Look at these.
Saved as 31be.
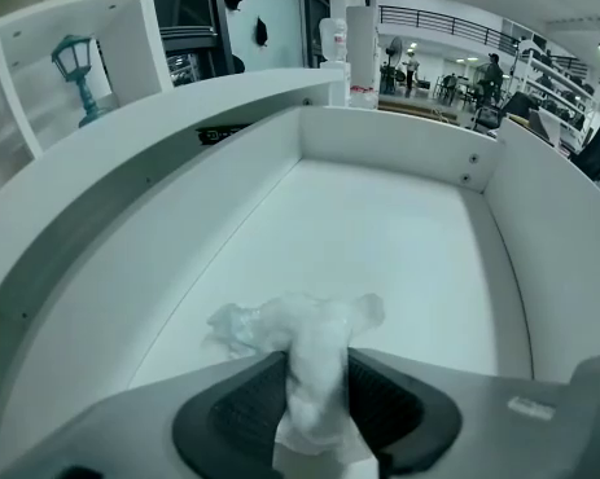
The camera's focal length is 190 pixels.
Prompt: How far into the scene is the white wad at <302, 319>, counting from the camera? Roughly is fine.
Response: Approx. 107 mm.

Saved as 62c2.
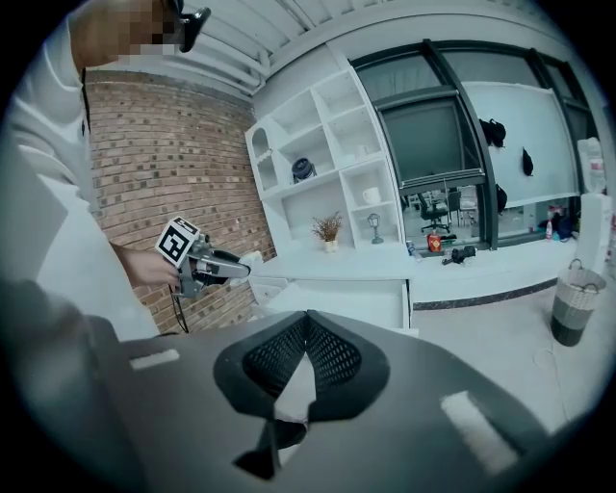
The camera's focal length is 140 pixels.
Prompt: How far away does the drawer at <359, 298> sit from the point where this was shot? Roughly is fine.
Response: Approx. 619 mm.

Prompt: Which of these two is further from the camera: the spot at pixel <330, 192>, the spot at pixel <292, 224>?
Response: The spot at pixel <292, 224>.

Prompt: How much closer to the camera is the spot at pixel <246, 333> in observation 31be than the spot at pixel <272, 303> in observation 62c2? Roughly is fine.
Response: 504 mm.

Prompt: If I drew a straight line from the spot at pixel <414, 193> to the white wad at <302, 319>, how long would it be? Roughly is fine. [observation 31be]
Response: Approx. 217 mm.

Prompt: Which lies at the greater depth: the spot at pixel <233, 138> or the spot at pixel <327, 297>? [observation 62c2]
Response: The spot at pixel <233, 138>.

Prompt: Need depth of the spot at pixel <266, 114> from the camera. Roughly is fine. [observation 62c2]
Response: Approx. 1254 mm.

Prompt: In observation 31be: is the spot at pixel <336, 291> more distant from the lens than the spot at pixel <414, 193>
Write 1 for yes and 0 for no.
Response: 0

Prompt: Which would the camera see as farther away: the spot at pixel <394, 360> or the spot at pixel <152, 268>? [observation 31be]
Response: The spot at pixel <152, 268>.

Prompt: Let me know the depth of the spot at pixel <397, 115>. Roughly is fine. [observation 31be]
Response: Approx. 222 mm.

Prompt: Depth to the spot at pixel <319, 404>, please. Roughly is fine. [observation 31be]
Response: Approx. 86 mm.

